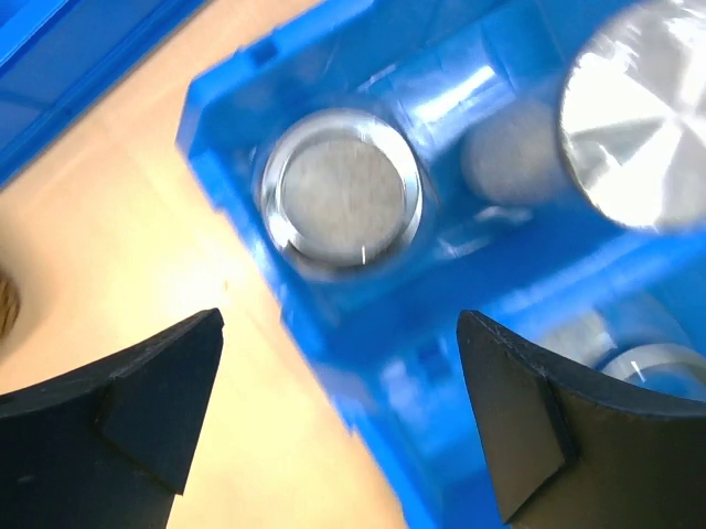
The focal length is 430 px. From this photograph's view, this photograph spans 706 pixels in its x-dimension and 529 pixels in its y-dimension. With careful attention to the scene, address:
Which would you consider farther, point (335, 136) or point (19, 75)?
point (19, 75)

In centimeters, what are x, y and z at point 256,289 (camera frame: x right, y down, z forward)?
(-6.9, 1.3, 30.0)

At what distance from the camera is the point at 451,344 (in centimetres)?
19.0

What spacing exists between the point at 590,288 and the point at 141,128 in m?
0.279

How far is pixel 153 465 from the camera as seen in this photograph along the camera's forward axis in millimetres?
103

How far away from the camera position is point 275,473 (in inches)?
12.88

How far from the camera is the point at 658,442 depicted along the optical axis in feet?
0.166

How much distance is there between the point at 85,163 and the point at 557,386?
31.4cm

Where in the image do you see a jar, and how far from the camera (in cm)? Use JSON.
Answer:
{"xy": [340, 201], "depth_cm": 18.0}

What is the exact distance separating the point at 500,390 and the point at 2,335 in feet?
1.122

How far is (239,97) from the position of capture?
0.606ft

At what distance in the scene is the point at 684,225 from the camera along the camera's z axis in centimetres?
13.5

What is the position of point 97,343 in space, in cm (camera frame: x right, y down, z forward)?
(-18.7, 5.2, 30.9)

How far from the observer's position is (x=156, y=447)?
0.341 feet

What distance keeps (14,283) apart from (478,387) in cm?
32.7

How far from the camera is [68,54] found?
8.83 inches

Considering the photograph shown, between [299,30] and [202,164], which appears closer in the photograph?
[299,30]

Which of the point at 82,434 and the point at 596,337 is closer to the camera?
the point at 82,434
